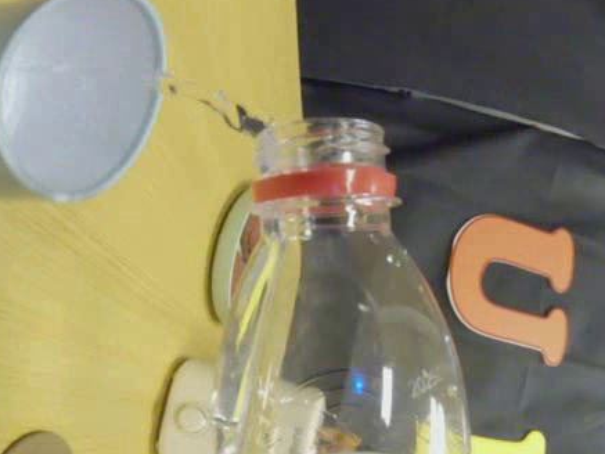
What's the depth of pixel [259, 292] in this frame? 9.8 centimeters
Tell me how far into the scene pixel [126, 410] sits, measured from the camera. 38.0 centimeters
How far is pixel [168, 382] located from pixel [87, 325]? 18.3 centimeters
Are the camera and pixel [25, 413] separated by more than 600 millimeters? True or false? false
